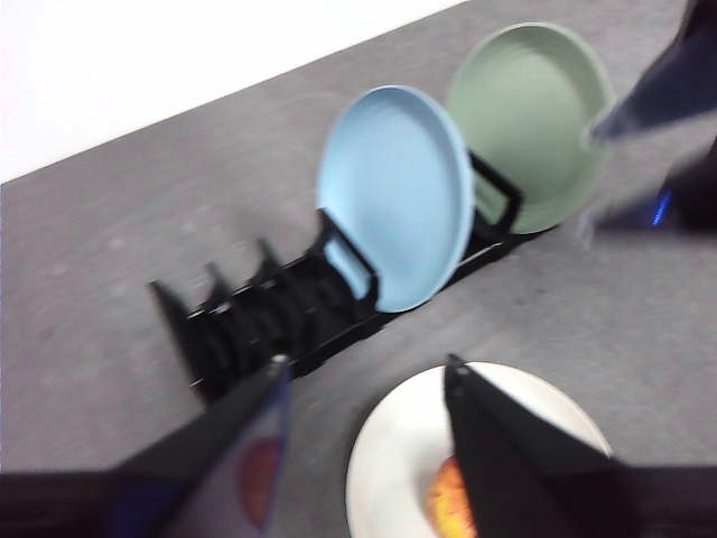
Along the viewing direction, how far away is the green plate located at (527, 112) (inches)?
Approximately 20.5 in
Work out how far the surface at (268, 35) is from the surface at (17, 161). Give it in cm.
Approximately 38.8 cm
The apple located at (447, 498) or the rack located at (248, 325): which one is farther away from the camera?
The rack
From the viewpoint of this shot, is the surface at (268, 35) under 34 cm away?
No
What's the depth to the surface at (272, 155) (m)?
Approximately 0.683 m
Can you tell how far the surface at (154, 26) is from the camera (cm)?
Approximately 66.8 cm
